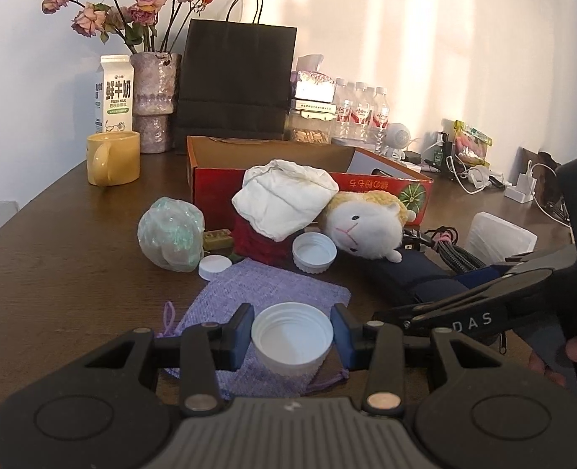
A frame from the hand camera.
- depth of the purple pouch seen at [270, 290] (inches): 9.1
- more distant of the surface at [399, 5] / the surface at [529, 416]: surface at [399, 5]
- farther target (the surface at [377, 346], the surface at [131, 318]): surface at [131, 318]
